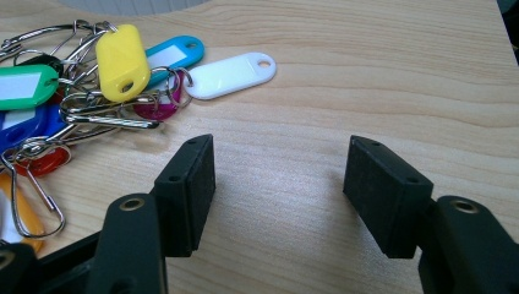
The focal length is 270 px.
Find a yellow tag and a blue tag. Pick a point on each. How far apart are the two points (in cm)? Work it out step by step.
Yellow tag: pixel (125, 74), depth ≈ 10.9 cm
Blue tag: pixel (179, 52), depth ≈ 13.7 cm
Gap in the image plane ≈ 2.3 cm
Depth gap = 13.7 − 10.9 = 2.8 cm
Distance = √(gap in the image plane² + depth gap²) = √(2.3² + 2.8²) = 3.6 cm
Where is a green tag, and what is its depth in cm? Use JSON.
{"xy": [27, 81], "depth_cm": 11.3}
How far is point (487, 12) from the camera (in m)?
0.165
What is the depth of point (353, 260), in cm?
9.5
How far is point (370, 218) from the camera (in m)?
0.079
